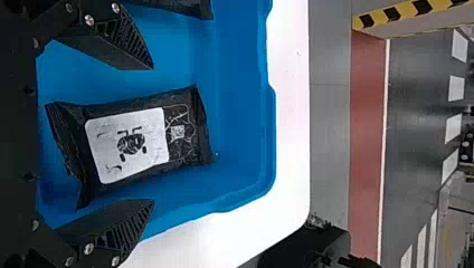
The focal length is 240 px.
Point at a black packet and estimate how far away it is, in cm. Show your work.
Location: (128, 140)
Endpoints: (62, 156), (203, 109)
Span in the image = √((203 − 62)² + (156 − 109)²) = 149 px
Actual span ≈ 13.3 cm
Depth = focal length × actual span / span in the image = 240 × 13.3 / 149 = 21.4 cm
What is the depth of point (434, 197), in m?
4.984
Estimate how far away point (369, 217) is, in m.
2.769
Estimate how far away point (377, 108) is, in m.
2.662
